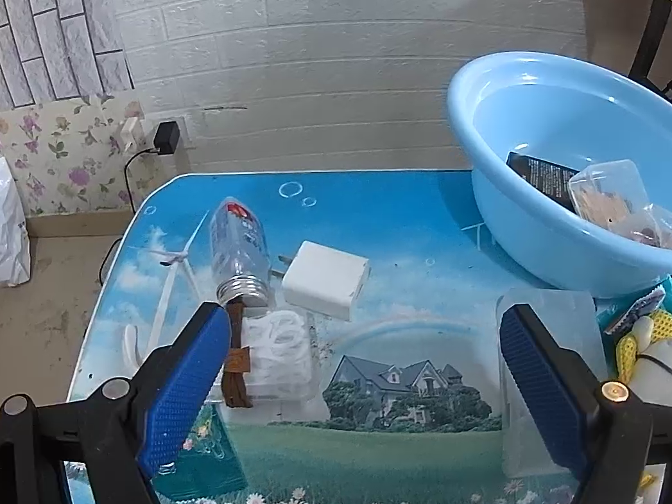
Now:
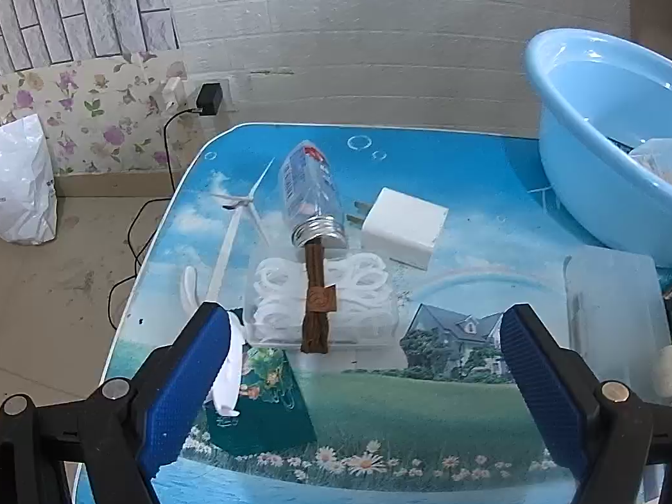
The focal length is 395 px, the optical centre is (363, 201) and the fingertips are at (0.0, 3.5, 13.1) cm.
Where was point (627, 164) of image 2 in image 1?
[546, 208]
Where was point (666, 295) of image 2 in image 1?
[608, 329]
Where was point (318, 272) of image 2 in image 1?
[237, 332]
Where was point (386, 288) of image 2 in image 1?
[304, 344]
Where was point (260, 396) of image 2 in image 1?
[193, 447]
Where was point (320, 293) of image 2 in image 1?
[235, 354]
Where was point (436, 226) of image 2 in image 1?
[354, 279]
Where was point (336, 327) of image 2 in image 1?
[255, 384]
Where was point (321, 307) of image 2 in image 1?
[236, 368]
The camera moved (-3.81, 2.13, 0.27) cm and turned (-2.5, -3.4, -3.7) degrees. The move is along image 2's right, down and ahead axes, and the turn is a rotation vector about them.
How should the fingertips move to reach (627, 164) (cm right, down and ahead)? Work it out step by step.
Same point in image 1: (546, 208)
Lens distortion: too large to triangulate
Estimated depth ≈ 17.2 cm
Right of the camera ≈ 13.8 cm
Down from the camera ≈ -1.9 cm
Offset = (right, down, depth) − fingertips = (13.8, -1.9, 17.2) − (0.0, 3.5, 13.1) = (13.8, -5.4, 4.1) cm
Between the fingers? no
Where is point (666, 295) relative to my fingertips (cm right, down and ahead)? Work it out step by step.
Same point in image 1: (608, 329)
Lens distortion: too large to triangulate
Estimated depth ≈ 20.2 cm
Right of the camera ≈ 20.4 cm
Down from the camera ≈ 6.3 cm
Offset = (right, down, depth) − fingertips = (20.4, 6.3, 20.2) − (0.0, 3.5, 13.1) = (20.4, 2.8, 7.1) cm
Between the fingers? no
